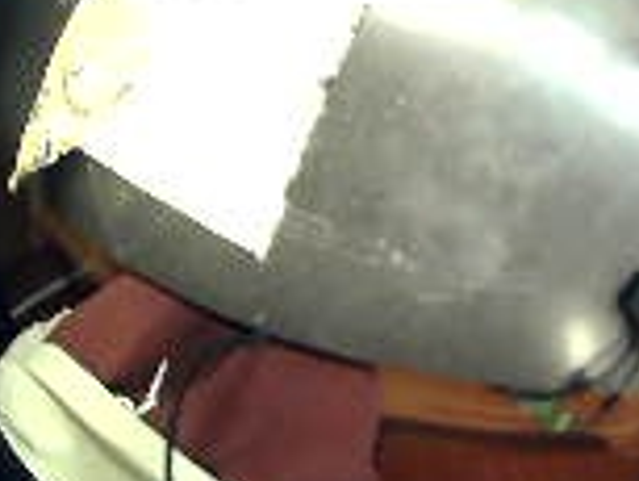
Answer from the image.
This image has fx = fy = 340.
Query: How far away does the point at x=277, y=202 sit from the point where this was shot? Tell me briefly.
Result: Estimated at 10.9 in.
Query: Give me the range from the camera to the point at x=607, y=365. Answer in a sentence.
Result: I'd say 9.2 in.
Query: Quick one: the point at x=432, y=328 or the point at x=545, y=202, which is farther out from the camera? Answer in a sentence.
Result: The point at x=432, y=328 lies farther out.
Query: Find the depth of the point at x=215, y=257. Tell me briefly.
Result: Looks like 12.5 in.
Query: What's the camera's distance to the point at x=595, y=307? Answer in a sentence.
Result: That's 8.8 in.
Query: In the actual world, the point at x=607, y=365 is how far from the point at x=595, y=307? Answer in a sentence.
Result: That's roughly 3.0 in.
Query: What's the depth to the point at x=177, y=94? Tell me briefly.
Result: 11.4 in from the camera.
